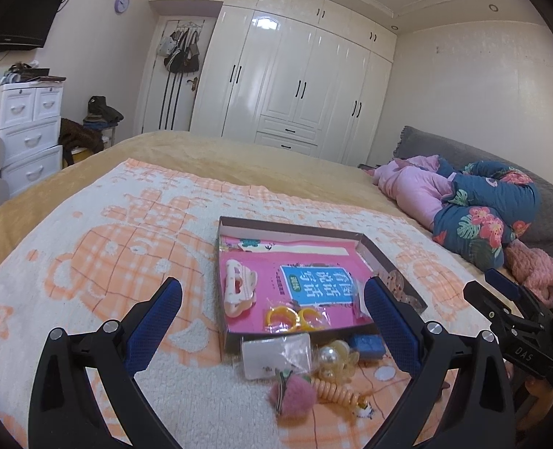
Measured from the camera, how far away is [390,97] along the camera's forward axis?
2.376 m

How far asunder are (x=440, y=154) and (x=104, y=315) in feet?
7.045

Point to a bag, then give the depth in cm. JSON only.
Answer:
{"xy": [294, 316], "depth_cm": 24.3}

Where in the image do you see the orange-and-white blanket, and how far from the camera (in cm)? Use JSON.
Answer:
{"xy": [108, 242], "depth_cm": 26.6}

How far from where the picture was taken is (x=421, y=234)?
0.704 meters

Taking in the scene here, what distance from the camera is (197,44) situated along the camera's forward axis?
2153 mm

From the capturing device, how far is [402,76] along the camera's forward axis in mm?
2087

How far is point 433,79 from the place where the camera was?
1.612 meters

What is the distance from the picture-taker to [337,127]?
2.614 metres

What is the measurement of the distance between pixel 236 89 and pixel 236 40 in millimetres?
638

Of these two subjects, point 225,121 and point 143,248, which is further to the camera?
point 225,121

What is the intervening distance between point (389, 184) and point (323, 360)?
112.8 centimetres

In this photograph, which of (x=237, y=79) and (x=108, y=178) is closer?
(x=108, y=178)

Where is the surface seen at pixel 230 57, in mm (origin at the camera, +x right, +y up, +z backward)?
(-514, 1916, -2020)

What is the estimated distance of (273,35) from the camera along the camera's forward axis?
1949 mm

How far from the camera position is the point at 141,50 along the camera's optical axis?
185.9 centimetres

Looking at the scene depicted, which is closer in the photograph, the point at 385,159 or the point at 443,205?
the point at 443,205

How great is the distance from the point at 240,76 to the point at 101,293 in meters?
2.661

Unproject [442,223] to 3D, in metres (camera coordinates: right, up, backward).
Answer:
(0.630, -0.001, -0.684)
